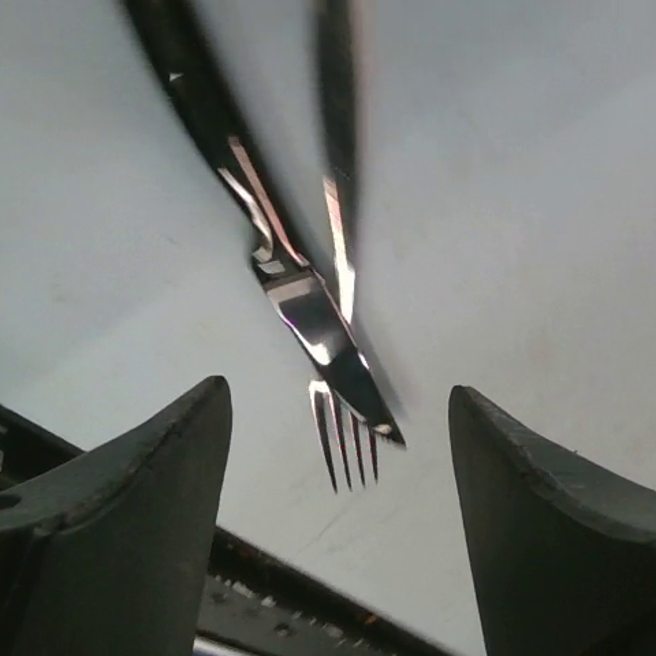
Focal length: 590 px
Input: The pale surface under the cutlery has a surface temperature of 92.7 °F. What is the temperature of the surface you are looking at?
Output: The surface temperature is 92.7 °F.
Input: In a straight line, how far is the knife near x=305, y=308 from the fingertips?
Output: 6.4 centimetres.
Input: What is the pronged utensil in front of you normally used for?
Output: It is normally used for picking up and eating food.
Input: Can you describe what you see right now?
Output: A shiny knife lies across a fork on a pale surface, with the two dark fingers of my gripper at the bottom corners of the view.
